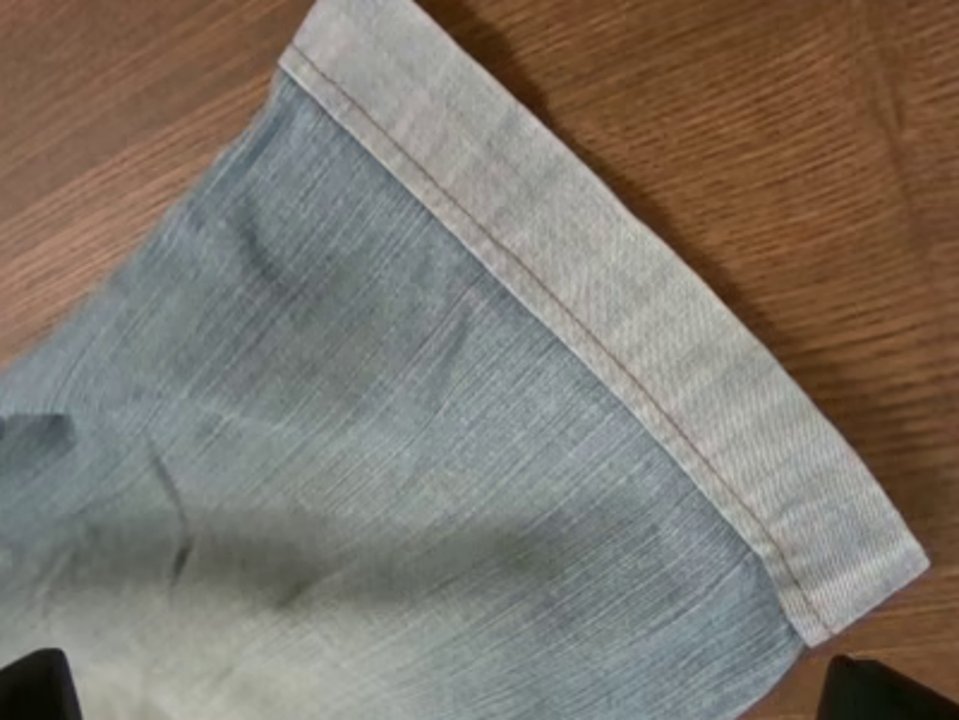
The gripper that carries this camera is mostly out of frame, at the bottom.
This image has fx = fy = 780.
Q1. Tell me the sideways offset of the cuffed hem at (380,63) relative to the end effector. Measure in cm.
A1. 2.3 to the left

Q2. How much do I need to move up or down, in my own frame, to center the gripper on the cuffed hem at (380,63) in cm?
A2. 6.8 up

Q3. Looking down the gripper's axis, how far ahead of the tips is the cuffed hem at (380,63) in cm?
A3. 15.1

